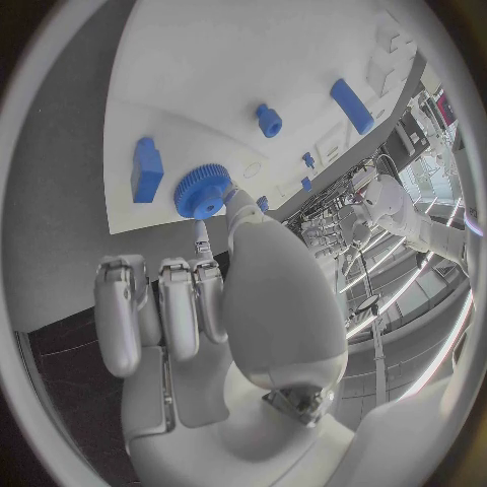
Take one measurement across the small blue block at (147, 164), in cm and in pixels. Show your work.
True size ≈ 3.1 cm
Endpoints: (147, 137), (147, 202)
Size in the image = 202 − 137 = 65 px
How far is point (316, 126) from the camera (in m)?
0.13
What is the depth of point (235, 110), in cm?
6.9
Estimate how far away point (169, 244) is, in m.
0.21
